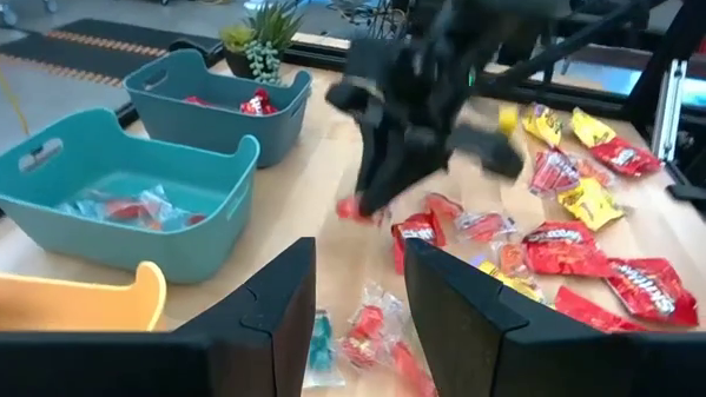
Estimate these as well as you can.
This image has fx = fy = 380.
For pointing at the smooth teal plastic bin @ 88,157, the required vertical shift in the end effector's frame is down.
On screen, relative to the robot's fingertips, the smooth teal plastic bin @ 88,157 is higher.
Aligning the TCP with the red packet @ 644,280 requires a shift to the right.
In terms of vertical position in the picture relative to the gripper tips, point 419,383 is further down.
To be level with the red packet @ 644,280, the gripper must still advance 0.20 m.
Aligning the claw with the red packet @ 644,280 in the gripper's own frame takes 0.27 m to the right and 0.14 m down.
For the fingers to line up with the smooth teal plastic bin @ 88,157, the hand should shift 0.26 m to the left.
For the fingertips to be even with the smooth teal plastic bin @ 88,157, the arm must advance 0.28 m.
